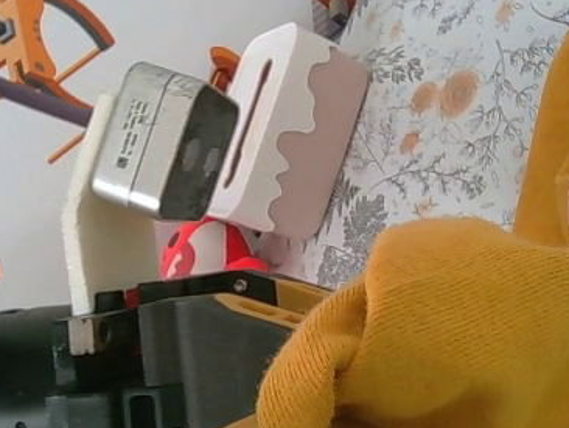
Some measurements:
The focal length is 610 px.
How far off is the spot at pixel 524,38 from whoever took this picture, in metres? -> 0.423 m
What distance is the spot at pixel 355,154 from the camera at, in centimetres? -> 56.2 cm
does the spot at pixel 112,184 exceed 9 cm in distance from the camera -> yes
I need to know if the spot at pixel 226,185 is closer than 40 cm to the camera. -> no
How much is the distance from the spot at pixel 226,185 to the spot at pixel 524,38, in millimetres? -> 296 mm
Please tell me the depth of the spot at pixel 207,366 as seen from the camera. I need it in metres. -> 0.141 m
